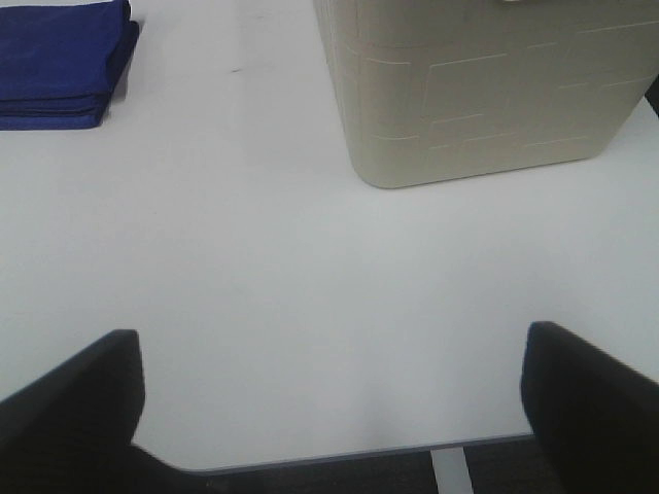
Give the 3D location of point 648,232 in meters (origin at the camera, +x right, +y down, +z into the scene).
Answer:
(0.235, 0.002, 0.384)

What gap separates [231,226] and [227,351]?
0.10 meters

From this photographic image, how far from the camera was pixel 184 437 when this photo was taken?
1.021 ft

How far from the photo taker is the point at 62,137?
0.45m

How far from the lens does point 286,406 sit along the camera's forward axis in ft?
1.05

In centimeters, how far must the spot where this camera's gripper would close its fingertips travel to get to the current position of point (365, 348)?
22.5

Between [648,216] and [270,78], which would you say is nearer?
[648,216]

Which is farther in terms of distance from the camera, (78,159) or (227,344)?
(78,159)

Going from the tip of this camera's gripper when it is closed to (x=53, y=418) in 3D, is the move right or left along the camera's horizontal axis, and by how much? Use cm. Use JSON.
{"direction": "left", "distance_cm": 4.5}

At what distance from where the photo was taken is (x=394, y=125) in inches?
13.24

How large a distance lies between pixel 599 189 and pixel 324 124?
229mm

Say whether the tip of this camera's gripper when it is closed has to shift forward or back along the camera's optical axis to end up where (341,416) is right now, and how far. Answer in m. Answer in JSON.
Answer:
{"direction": "forward", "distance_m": 0.196}

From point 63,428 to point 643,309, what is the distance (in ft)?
1.21

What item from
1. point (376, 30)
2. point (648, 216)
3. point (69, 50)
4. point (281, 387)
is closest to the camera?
point (376, 30)

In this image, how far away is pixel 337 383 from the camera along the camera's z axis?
1.073ft

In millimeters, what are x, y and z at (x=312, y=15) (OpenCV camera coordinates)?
(-18, -222, 539)

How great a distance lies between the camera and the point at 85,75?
0.45m

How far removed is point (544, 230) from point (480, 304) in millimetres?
83

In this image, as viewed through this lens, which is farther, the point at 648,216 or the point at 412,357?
the point at 648,216

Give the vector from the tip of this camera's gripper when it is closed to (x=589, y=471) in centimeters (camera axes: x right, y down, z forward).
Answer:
(4.7, 1.3, -2.5)

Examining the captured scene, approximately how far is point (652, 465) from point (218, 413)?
0.28m

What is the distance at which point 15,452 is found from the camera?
2.90 inches

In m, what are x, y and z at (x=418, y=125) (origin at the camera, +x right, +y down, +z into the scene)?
(0.058, -0.069, 0.339)

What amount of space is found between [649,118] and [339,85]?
28.3cm

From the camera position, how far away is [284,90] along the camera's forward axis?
47.8 cm

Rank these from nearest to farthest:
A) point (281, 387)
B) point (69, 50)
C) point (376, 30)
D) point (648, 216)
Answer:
point (376, 30), point (281, 387), point (648, 216), point (69, 50)

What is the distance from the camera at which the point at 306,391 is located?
0.33 metres
